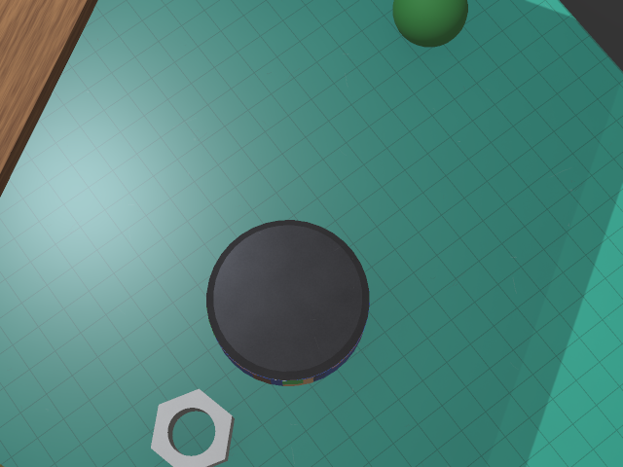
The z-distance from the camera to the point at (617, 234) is 0.588 metres.
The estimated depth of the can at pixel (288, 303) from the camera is 0.541 metres.
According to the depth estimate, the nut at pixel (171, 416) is 0.541 metres from the camera.
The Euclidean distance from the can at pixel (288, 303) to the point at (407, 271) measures 0.078 metres.
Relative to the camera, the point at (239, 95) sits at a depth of 0.608 metres.
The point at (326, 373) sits 0.547 metres from the camera.
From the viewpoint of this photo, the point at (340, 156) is 0.599 metres away.
